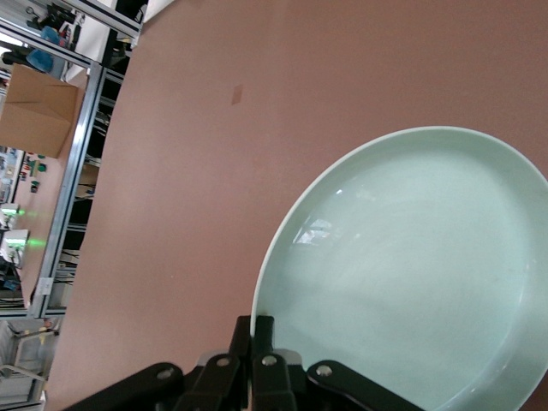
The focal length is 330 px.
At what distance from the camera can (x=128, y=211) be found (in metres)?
0.741

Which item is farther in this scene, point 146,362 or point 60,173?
point 60,173

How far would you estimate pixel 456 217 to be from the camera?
0.169 meters

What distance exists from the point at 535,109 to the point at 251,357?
0.760 feet

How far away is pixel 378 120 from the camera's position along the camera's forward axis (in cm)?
30.0

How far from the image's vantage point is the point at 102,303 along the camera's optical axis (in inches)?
29.90

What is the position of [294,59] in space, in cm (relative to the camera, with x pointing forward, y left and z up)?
(40.7, -2.1, 18.4)

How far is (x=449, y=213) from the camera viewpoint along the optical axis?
16.9 centimetres

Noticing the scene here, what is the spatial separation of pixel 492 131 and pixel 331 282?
0.530ft

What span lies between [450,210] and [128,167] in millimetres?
781

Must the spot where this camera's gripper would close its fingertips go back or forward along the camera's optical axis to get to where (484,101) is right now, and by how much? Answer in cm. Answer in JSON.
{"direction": "forward", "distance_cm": 7.3}

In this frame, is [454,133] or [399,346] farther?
[399,346]

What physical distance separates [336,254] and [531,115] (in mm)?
164

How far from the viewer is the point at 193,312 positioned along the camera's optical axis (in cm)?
46.8

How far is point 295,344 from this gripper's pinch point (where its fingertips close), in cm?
2.3

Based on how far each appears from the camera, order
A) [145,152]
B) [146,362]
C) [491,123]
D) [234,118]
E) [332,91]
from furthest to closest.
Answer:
[145,152], [146,362], [234,118], [332,91], [491,123]

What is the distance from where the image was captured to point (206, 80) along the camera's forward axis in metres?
0.573

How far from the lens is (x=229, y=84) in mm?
512

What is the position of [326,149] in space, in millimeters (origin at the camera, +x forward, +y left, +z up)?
(340, -51, 61)

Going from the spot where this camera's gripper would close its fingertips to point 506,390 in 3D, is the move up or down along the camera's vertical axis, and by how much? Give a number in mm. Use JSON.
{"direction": "down", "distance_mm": 31}

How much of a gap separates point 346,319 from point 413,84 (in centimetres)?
21.1

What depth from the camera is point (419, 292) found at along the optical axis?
0.590 feet

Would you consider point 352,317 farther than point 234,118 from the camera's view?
No

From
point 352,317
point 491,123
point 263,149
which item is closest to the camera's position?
point 352,317

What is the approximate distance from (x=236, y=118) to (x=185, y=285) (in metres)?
0.258

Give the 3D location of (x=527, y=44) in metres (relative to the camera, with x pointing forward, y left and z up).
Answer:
(0.224, -0.171, 0.112)

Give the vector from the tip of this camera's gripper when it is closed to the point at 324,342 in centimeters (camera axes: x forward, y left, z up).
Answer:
(1.1, -3.5, -0.8)
